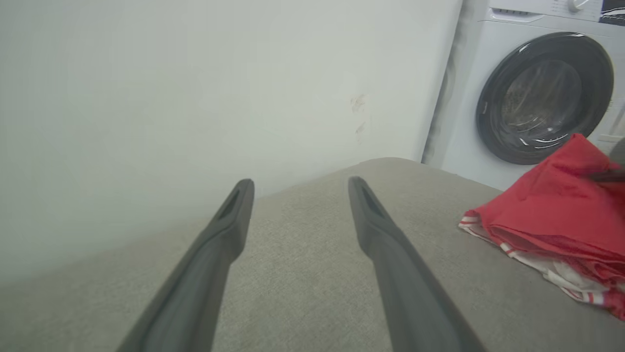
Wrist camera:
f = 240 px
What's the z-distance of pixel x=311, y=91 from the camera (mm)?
approximately 605 millimetres
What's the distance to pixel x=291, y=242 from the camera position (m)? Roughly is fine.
approximately 0.29 metres
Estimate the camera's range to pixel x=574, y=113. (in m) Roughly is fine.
approximately 0.83 metres
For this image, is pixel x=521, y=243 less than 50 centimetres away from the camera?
yes
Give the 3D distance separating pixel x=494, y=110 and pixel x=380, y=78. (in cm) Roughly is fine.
approximately 49 centimetres
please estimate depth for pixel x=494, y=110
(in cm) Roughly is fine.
approximately 88 centimetres
